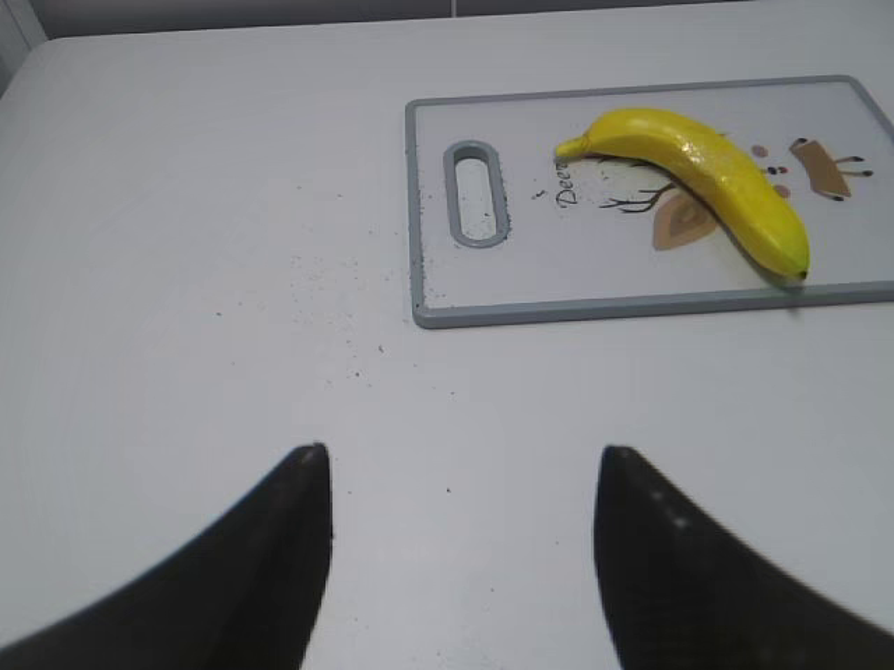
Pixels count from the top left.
How far does the yellow plastic banana sit to either side of the jaws in cm? Roughly is fine. Spell it out.

Right by fifteen centimetres

What's the straight-line gap from fingertip to the grey-rimmed white plastic cutting board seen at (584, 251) in cm? Roughly is fine. Spell it out.

Thirty-five centimetres

fingertips to the yellow plastic banana, forward component along the approach axis only in cm? Roughly is fine. Spell it out.

Thirty-eight centimetres

